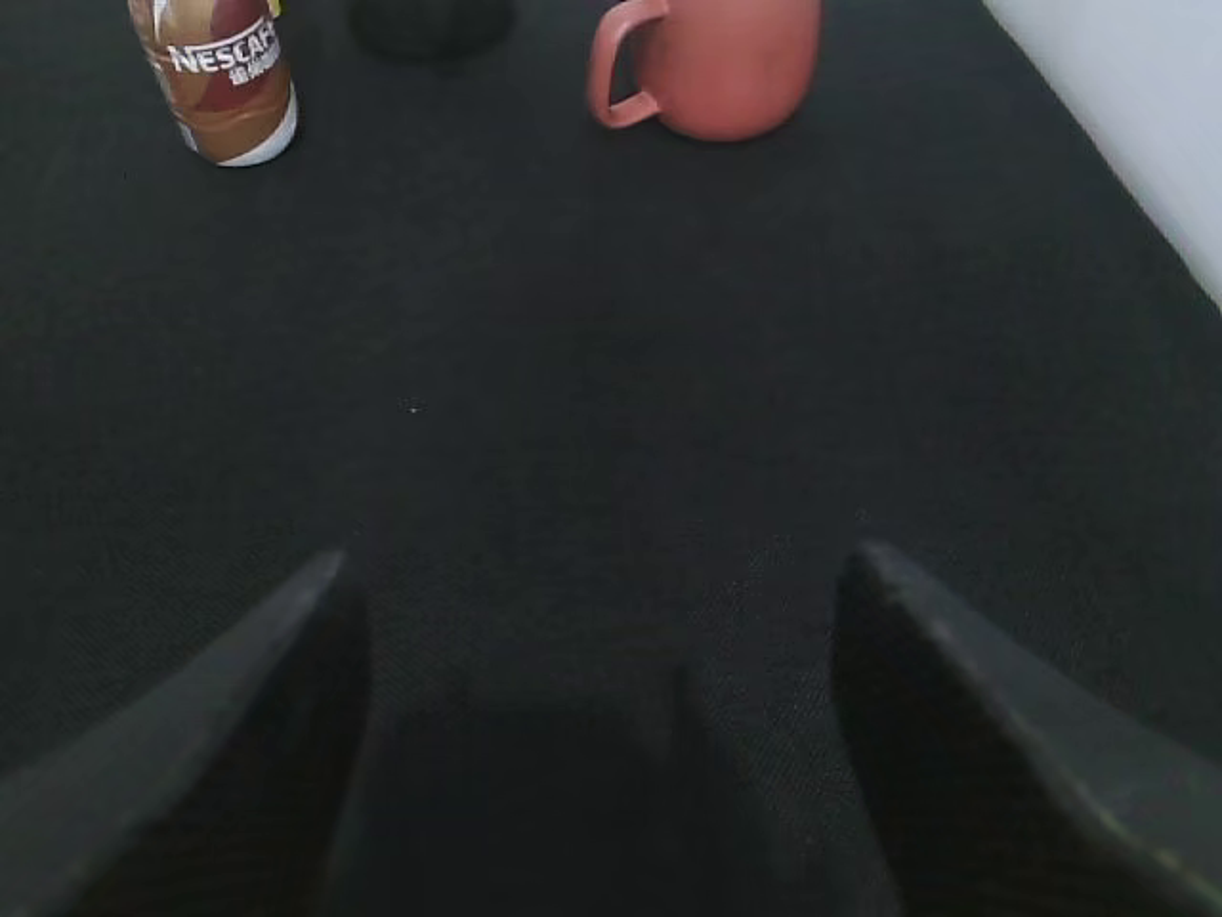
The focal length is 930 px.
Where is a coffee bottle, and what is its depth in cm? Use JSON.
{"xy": [214, 75], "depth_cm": 36.0}
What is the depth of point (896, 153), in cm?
38.7
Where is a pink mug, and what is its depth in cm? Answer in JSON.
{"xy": [715, 56], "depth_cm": 37.4}
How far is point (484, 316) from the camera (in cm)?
33.8
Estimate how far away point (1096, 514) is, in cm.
28.6
